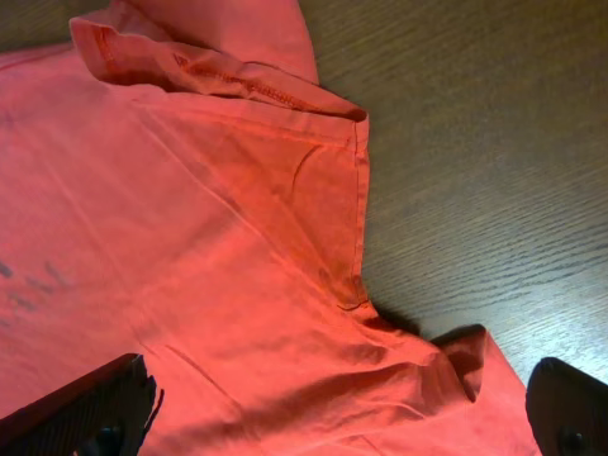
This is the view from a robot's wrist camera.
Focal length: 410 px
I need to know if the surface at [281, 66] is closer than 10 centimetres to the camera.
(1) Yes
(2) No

2

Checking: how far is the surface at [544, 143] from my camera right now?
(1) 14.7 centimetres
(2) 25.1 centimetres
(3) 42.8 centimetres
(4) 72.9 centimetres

2

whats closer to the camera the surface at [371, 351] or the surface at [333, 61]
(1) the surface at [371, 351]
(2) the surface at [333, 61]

2

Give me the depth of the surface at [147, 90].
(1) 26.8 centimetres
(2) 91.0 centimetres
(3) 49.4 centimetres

1

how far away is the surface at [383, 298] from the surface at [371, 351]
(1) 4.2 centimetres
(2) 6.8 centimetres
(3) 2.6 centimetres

1

